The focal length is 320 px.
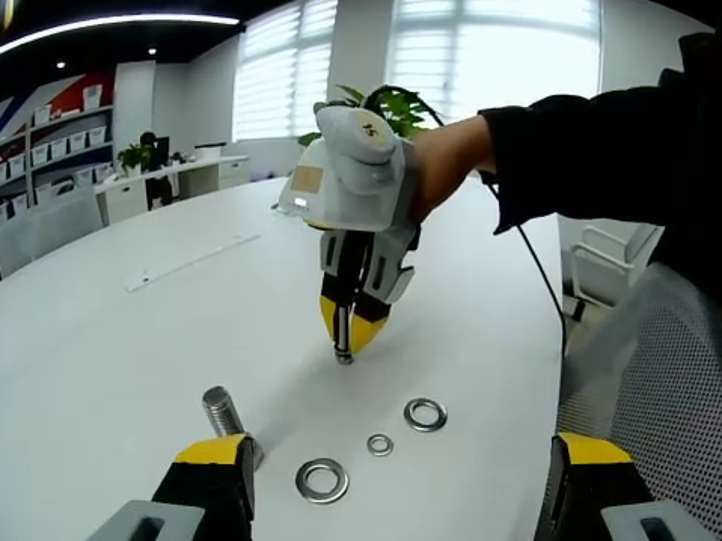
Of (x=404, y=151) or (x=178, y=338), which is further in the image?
(x=178, y=338)

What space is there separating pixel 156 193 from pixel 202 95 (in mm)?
2364

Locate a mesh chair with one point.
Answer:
(677, 385)

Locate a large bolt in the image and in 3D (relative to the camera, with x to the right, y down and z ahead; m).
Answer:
(223, 416), at (-0.084, 0.084, 0.164)

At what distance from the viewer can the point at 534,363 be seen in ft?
0.96

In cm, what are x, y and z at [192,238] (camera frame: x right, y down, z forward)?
(-37.1, -7.6, 62.9)

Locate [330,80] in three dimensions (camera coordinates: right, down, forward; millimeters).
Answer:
(-355, -1993, 2912)

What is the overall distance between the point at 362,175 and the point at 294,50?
157.77 inches

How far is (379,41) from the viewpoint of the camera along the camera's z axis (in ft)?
8.13

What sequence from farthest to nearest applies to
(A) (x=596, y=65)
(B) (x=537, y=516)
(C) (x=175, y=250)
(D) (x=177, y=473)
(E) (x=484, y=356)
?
1. (A) (x=596, y=65)
2. (C) (x=175, y=250)
3. (E) (x=484, y=356)
4. (B) (x=537, y=516)
5. (D) (x=177, y=473)

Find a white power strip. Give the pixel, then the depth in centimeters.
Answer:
(187, 264), 50.3 centimeters

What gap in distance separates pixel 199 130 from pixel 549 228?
5.29 m

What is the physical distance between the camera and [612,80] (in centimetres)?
146.1

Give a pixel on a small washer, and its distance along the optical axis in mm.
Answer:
(379, 443), 211 mm

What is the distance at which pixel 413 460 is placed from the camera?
19.6 centimetres

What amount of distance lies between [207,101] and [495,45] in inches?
165.02

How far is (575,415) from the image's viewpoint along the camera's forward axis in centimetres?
24.4

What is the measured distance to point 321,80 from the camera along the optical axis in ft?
10.00

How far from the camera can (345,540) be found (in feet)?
0.46

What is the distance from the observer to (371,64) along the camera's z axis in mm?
2608

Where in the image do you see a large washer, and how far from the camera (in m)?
(323,478), 0.181 m

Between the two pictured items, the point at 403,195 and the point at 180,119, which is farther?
the point at 180,119
